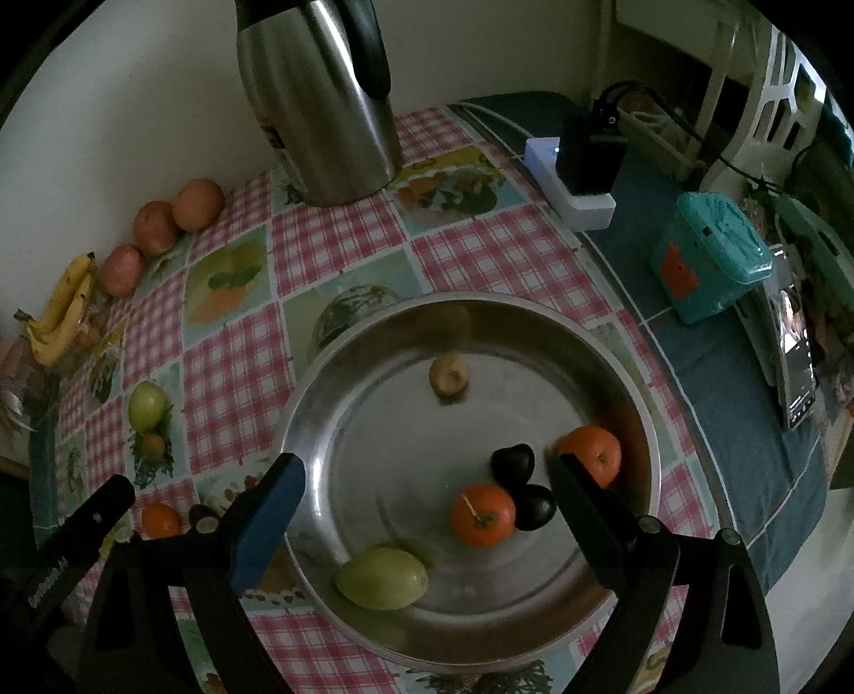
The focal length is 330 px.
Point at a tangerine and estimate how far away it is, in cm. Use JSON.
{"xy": [483, 514], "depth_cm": 15.5}
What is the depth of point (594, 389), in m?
0.186
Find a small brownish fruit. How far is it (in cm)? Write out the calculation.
Location: (450, 374)
Edge pixels: (439, 356), (458, 393)
Span in pixels = sqrt((458 - 439)**2 + (393 - 356)**2) = 42 px
Actual span ~ 2.5 cm
Depth = focal length * actual span / span in pixels = 330 * 2.5 / 42 = 19.6 cm
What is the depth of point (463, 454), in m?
0.200
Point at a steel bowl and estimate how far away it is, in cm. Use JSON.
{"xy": [321, 406], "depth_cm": 20.3}
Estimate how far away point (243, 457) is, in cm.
21.7
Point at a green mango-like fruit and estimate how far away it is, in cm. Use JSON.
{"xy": [382, 578], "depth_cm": 14.9}
